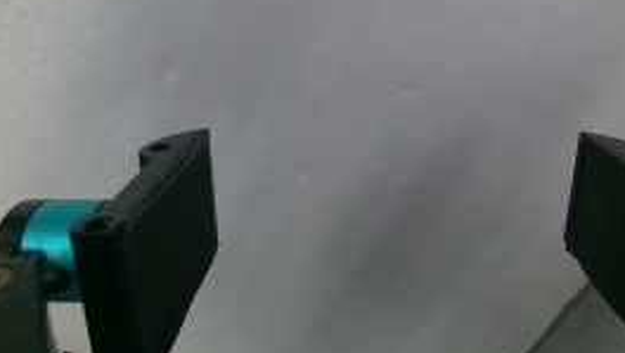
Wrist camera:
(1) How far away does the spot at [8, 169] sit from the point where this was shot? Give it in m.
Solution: 0.157 m
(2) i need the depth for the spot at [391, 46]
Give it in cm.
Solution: 13.0 cm
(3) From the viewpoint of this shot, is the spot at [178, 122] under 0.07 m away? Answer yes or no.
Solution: no
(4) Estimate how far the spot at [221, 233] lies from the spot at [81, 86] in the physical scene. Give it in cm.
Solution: 5.7 cm
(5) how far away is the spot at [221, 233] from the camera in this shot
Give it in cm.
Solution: 15.5 cm
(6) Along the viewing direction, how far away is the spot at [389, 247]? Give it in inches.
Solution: 5.9 in
